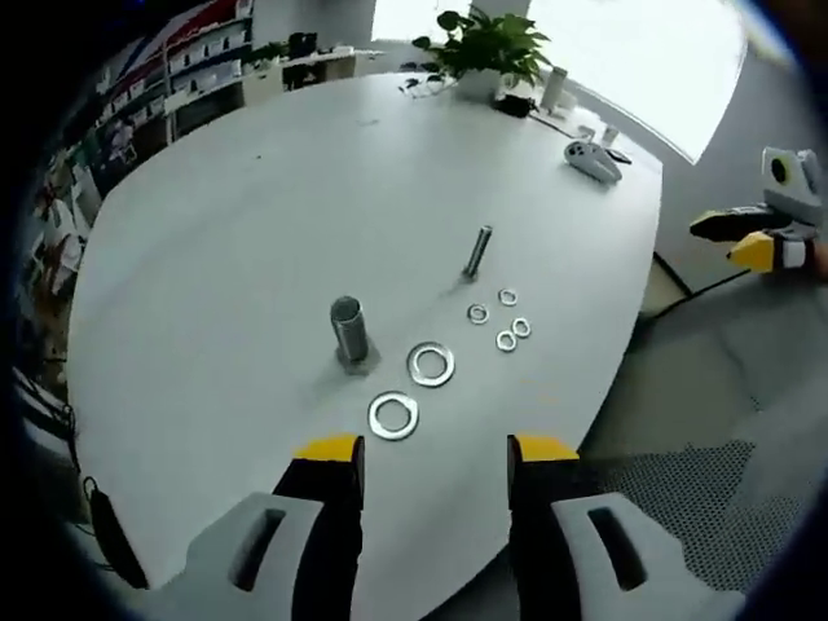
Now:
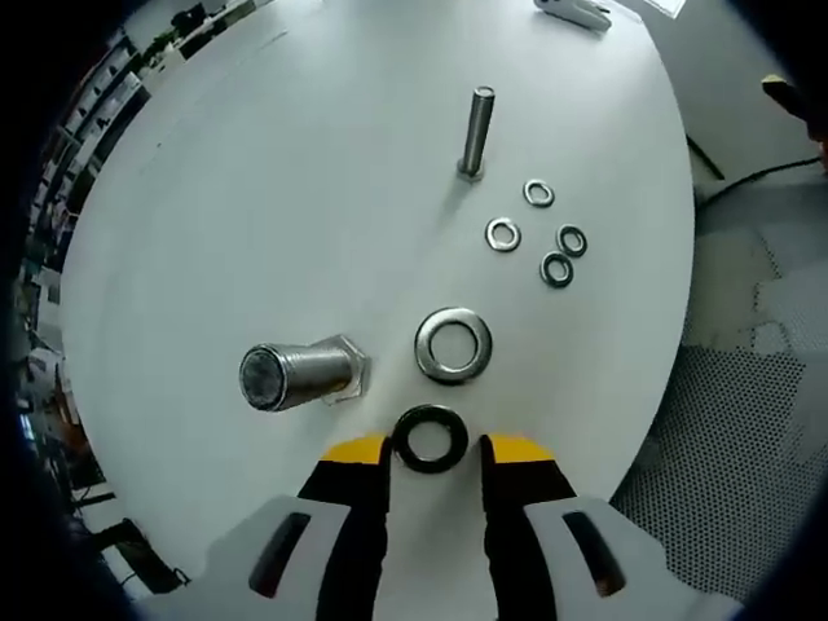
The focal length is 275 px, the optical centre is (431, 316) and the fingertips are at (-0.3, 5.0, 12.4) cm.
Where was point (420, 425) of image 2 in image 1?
[391, 404]
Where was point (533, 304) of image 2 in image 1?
[486, 357]
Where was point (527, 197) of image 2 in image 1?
[500, 298]
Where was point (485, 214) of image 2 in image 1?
[471, 300]
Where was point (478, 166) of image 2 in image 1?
[474, 272]
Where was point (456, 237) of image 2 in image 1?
[449, 308]
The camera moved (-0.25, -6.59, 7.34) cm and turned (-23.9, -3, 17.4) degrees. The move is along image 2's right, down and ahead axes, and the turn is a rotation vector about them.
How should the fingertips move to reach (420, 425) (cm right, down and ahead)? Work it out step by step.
In image 1: (391, 404)
Lens distortion: small
With the camera's turn undone = (391, 404) rotated by (23.9, 3, -17.4) degrees = (417, 293)
Parallax in y = 293 - 425 = -132 px
Pixels from centre = 293 - 316 = -23 px
Depth = (focal length × move down - pixels from centre × move ahead) / parallax = (275 × (-6.59) - (-23) × 7.34) / (-132) = (-1812.25 - (-168.82)) / (-132) = -1643.43 / (-132) = 12.5 cm
Right of the camera ≈ -0.5 cm
Down from the camera ≈ 5.2 cm
Offset = (right, down, depth) - fingertips = (-0.5, 5.2, 12.5) - (-0.3, 5.0, 12.4) = (-0.2, 0.2, 0.1) cm
Between the fingers? yes
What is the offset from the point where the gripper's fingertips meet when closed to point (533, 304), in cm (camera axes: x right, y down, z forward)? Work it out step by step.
In image 1: (486, 357)
Lens distortion: small
With the camera's turn undone = (486, 357) rotated by (23.9, 3, -17.4) degrees = (496, 220)
Parallax in y = 220 - 304 = -84 px
Pixels from centre = 220 - 316 = -96 px
Depth = (focal length × move down - pixels from centre × move ahead) / parallax = (275 × (-6.59) - (-96) × 7.34) / (-84) = (-1812.25 - (-704.64)) / (-84) = -1107.61 / (-84) = 13.2 cm
Right of the camera ≈ 5.1 cm
Down from the camera ≈ -0.6 cm
Offset = (right, down, depth) - fingertips = (5.1, -0.6, 13.2) - (-0.3, 5.0, 12.4) = (5.4, -5.6, 0.8) cm
Between the fingers? no
